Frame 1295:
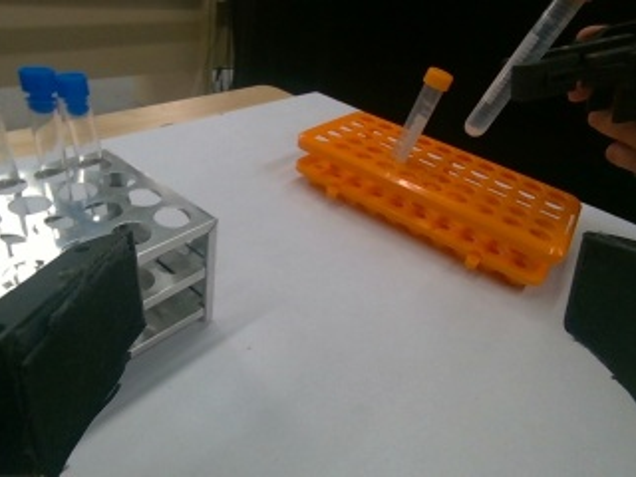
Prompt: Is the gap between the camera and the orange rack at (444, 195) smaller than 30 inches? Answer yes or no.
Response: Yes

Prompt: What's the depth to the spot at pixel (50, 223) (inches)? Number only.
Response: 7.8

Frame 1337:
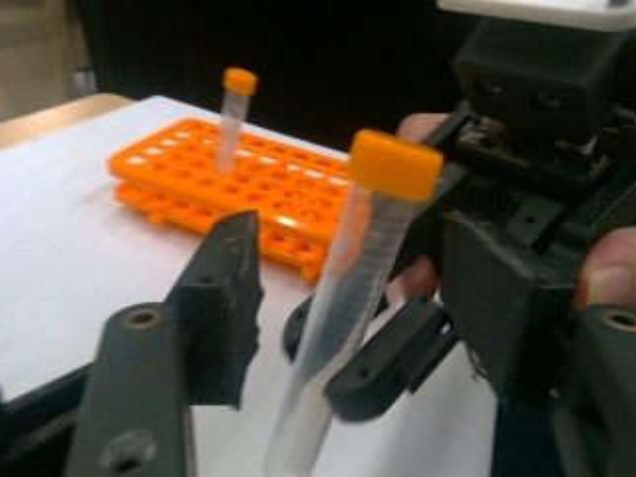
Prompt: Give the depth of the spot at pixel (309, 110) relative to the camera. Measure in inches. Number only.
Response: 47.2

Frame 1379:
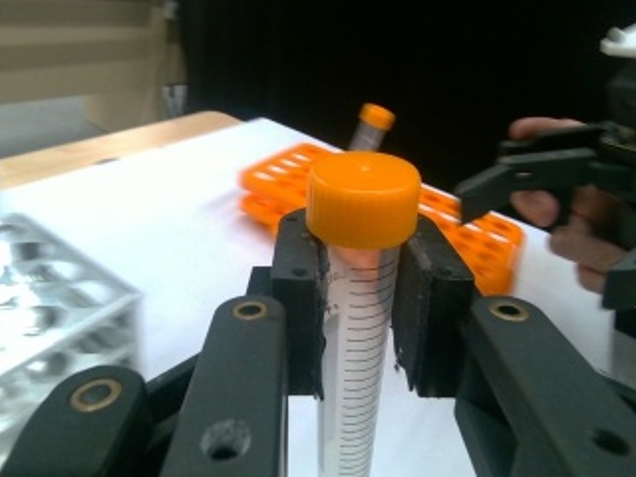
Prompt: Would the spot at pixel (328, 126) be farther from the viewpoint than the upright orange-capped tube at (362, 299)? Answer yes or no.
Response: Yes

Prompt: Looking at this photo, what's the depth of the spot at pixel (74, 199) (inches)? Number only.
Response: 15.3

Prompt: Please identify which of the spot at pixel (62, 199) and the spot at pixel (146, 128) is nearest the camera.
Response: spot at pixel (62, 199)

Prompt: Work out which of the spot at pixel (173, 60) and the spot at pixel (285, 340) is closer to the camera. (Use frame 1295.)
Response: spot at pixel (285, 340)

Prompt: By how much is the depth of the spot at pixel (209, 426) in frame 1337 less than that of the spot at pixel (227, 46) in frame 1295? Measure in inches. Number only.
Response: 61.9

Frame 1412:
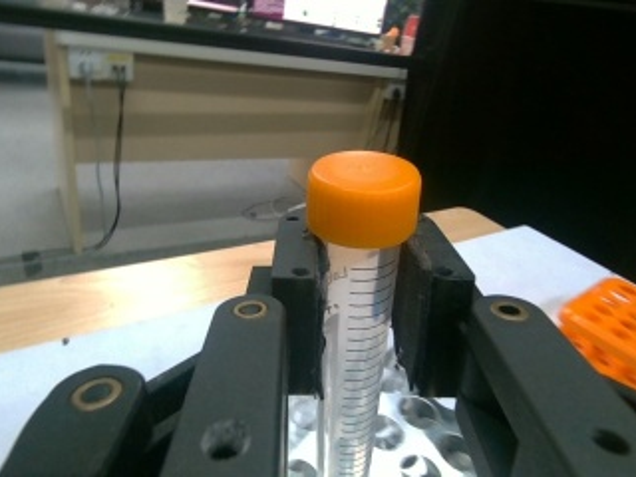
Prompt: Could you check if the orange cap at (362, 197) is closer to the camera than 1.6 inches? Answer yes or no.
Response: No

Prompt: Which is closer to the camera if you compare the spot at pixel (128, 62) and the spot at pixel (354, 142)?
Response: spot at pixel (128, 62)

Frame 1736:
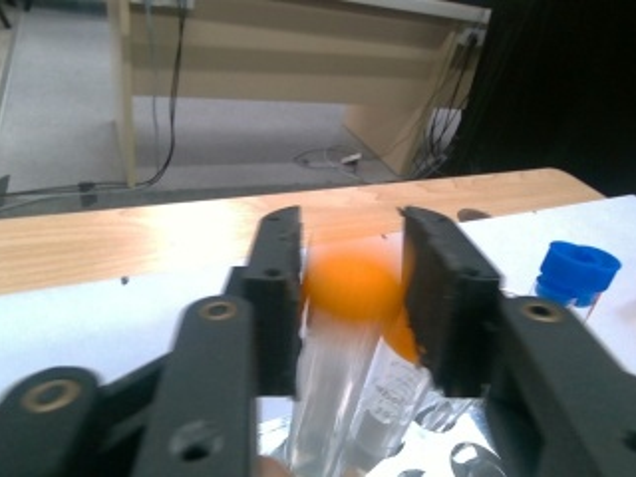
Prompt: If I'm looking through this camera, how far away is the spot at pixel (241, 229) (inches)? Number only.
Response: 14.2

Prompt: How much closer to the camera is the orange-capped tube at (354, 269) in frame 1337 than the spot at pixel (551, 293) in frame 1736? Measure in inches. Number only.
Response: 1.9

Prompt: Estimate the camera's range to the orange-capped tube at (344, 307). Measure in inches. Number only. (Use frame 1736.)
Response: 3.8

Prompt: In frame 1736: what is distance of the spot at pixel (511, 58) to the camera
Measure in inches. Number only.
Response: 50.8

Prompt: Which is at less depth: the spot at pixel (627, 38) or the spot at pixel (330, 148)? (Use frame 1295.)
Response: spot at pixel (627, 38)

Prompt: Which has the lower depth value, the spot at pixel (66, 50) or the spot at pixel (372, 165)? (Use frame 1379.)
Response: spot at pixel (372, 165)

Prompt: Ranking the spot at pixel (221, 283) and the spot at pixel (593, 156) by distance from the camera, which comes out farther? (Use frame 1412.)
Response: spot at pixel (593, 156)

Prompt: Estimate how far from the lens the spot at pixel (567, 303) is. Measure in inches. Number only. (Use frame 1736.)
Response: 6.0

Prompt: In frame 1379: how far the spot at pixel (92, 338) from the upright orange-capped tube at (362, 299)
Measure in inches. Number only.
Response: 6.2

